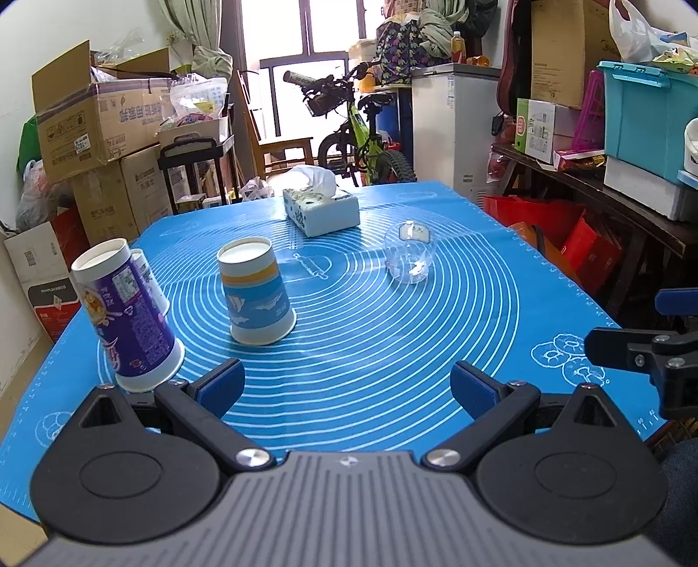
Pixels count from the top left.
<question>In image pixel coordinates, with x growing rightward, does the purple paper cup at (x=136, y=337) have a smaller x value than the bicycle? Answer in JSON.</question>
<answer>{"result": "yes"}</answer>
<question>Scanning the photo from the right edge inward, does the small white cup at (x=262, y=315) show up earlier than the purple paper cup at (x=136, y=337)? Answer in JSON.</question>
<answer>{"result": "yes"}</answer>
